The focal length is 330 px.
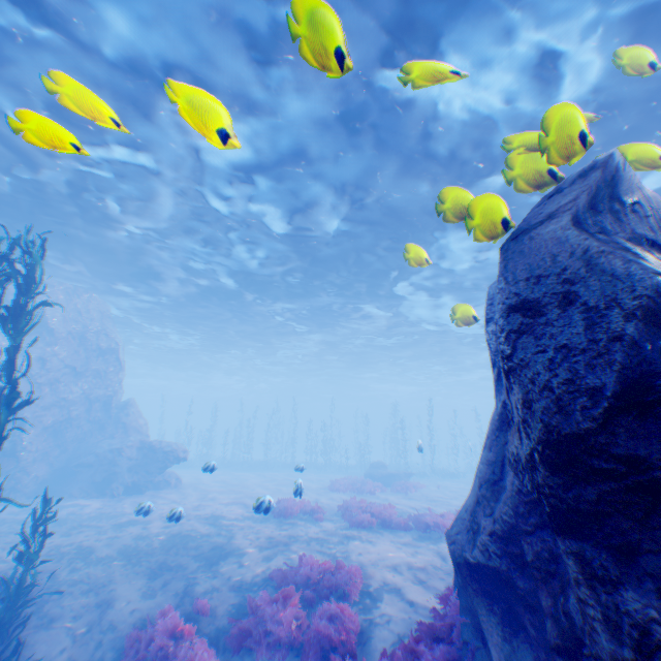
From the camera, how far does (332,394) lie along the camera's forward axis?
7319 cm

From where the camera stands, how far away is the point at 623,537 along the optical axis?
2.46 metres

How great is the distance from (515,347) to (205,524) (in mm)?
14523

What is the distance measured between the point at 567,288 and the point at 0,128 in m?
16.2

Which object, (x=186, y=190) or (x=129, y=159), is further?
(x=186, y=190)

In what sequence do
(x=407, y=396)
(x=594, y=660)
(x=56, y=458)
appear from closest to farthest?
(x=594, y=660), (x=56, y=458), (x=407, y=396)

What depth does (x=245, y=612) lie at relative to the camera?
7977 millimetres

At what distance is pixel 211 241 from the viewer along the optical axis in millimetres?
16656

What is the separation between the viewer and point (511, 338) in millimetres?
3352

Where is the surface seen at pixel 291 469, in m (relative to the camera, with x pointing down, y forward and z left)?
(15.49, 36.84, 4.32)

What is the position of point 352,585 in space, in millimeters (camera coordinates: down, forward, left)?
(6187, 8031, -540)

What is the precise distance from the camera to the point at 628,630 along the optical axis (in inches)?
88.2

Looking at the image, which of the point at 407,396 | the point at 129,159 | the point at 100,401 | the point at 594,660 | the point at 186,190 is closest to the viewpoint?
the point at 594,660

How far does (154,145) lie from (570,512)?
1398 cm

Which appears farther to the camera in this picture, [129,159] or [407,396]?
[407,396]

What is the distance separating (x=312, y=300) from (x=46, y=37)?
56.0ft

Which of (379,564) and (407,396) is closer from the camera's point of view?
(379,564)

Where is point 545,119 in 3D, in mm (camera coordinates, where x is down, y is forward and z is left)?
(-2027, 3172, -2067)

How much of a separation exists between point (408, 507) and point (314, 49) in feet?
64.5

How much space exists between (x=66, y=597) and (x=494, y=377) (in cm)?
1161

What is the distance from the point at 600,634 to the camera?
2.30 m

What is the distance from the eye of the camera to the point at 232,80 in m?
9.08

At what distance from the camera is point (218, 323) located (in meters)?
29.0
